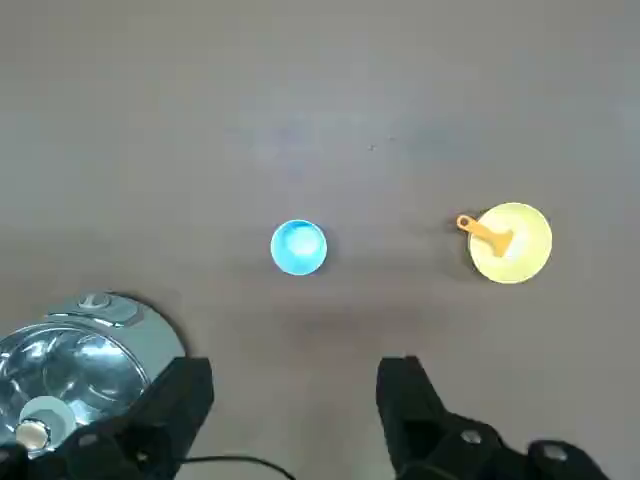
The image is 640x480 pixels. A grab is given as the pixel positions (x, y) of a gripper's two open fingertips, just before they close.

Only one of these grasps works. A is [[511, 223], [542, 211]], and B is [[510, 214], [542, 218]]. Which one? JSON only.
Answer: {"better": "A", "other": "slips"}

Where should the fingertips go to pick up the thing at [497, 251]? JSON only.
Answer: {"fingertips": [[454, 242], [497, 224]]}

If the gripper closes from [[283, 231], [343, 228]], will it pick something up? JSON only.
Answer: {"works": false, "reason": "finger_hits_object"}

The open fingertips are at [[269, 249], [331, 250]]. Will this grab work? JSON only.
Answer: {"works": true}

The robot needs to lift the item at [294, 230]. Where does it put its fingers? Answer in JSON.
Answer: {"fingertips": [[276, 227], [327, 254]]}

